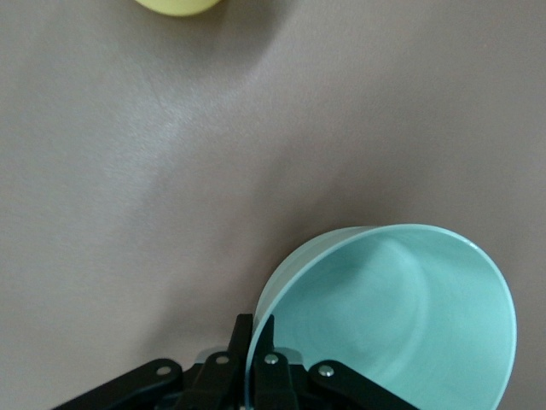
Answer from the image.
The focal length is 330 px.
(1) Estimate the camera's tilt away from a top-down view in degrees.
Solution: ~11°
